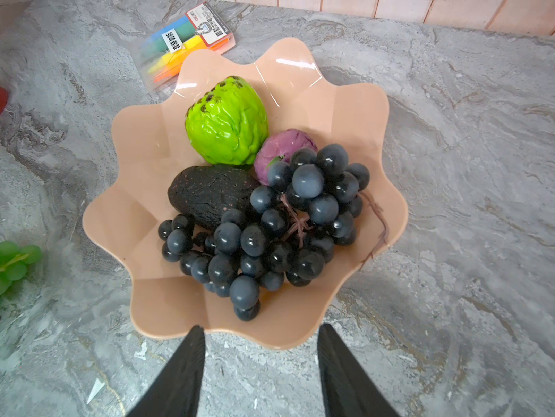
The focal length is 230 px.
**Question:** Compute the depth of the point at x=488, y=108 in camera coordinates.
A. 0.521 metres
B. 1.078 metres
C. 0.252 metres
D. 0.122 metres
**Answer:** C

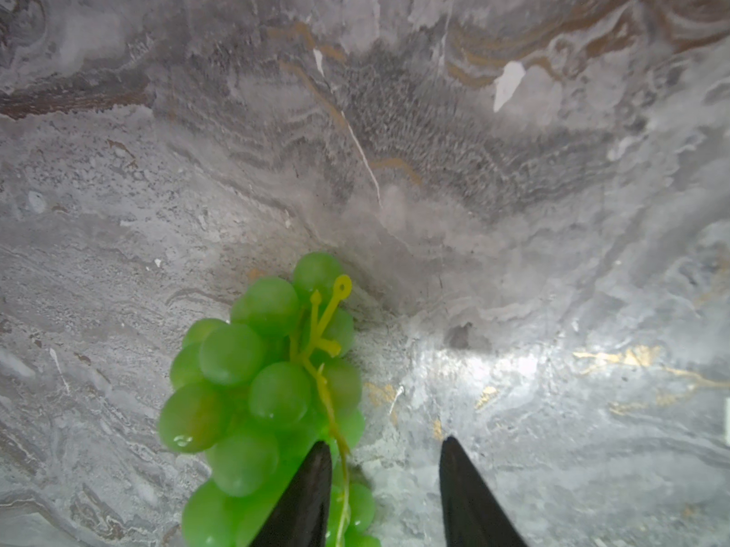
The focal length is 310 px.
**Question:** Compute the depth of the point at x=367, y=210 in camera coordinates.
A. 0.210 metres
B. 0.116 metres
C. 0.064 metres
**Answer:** B

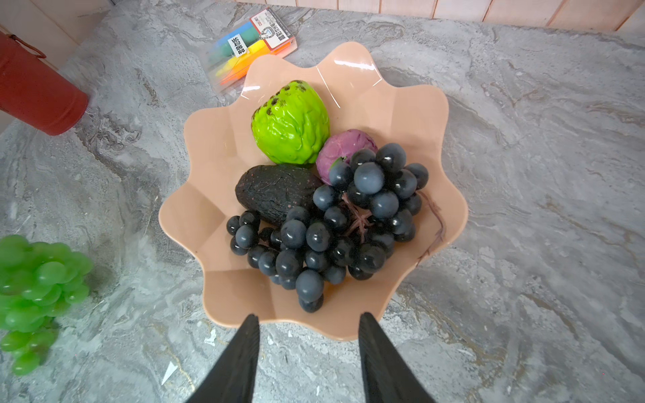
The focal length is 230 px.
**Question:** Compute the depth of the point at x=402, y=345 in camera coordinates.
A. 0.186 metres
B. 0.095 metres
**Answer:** A

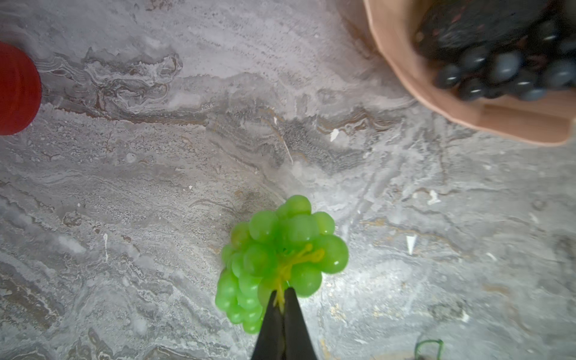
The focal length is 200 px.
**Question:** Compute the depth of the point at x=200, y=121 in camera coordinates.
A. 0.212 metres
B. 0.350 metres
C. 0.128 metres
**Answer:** A

